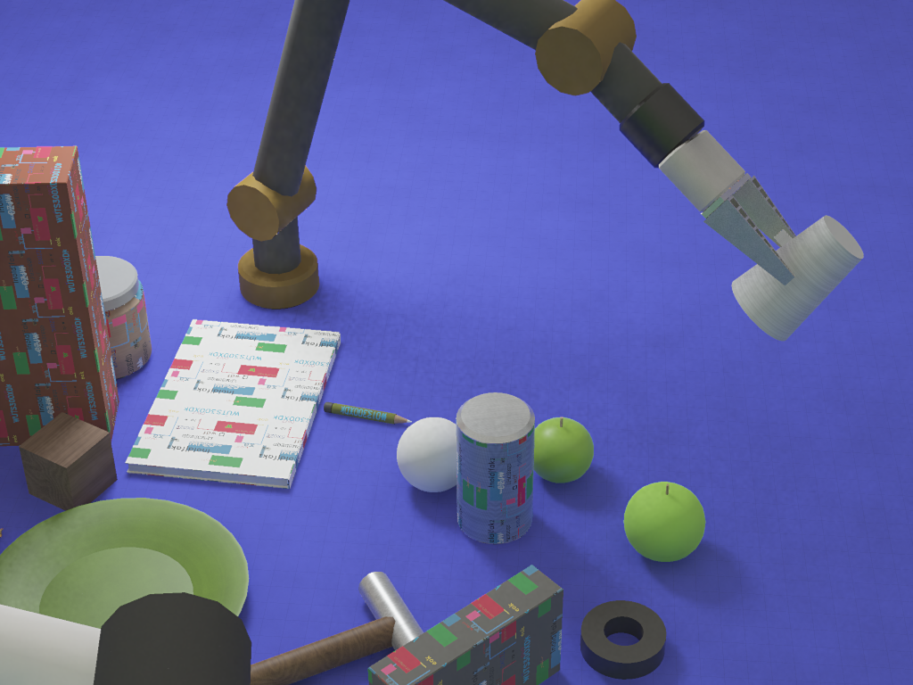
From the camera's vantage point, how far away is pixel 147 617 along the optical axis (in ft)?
2.565

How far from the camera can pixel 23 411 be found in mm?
1547

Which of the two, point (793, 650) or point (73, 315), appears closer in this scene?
point (793, 650)

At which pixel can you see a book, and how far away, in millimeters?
[236, 404], 1599 millimeters

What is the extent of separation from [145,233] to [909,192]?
0.861 m

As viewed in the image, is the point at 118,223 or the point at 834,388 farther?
the point at 118,223

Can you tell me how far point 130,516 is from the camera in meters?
1.473

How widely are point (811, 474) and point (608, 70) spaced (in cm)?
41.4

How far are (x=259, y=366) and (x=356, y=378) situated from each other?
0.096m

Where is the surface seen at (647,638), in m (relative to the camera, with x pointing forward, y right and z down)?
(1.347, 0.153, 0.236)

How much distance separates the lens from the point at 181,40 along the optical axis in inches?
87.82

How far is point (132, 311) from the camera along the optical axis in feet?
5.299

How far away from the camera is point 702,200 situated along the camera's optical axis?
1388mm

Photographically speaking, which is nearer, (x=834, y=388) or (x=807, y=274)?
(x=807, y=274)

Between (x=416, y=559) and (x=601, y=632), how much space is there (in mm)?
184

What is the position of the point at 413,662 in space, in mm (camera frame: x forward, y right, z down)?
(1232, -32, 233)

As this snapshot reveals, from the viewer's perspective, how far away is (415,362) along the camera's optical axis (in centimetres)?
166.9

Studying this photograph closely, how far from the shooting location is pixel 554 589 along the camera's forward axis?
1.290 meters
